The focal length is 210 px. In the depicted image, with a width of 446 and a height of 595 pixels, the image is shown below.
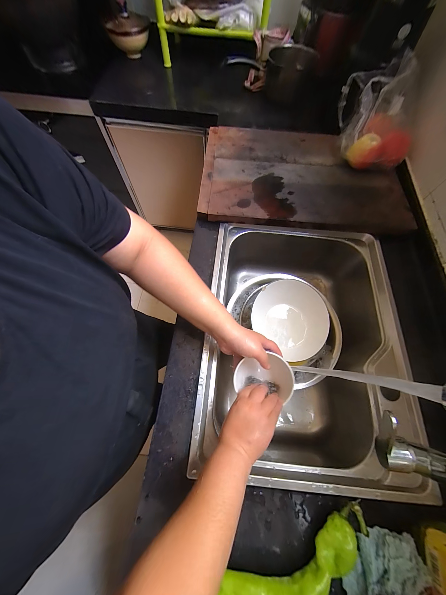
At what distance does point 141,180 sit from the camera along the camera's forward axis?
123.9 centimetres

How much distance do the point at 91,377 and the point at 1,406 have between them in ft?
0.210

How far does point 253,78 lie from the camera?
846mm

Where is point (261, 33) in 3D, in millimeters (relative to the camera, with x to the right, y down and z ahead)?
(149, -1018, 798)

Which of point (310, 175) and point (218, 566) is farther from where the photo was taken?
point (310, 175)

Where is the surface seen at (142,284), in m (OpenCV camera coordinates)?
(-0.133, -0.022, 0.343)

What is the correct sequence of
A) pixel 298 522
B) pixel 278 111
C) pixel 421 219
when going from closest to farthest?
pixel 298 522, pixel 421 219, pixel 278 111

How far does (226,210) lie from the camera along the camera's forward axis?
0.545 m

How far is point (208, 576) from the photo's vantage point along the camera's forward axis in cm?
19.2

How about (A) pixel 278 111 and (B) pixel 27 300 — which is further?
(A) pixel 278 111

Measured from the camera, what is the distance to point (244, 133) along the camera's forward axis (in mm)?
689

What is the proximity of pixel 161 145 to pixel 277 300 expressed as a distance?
0.981m

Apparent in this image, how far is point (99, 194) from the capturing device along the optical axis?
0.792 feet

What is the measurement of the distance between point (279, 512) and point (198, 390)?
228mm

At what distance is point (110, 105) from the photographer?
81.3 centimetres

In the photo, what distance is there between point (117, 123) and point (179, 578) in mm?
1282

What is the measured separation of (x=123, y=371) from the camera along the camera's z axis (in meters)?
0.242

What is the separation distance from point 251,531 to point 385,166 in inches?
36.16

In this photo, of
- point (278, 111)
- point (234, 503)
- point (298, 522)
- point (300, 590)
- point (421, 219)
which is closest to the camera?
point (234, 503)

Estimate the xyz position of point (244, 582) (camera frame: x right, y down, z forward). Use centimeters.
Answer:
(2.9, 38.5, 28.0)

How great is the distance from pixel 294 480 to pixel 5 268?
47.8 cm

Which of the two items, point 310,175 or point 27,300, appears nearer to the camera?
point 27,300

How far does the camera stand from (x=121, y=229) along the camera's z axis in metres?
0.270
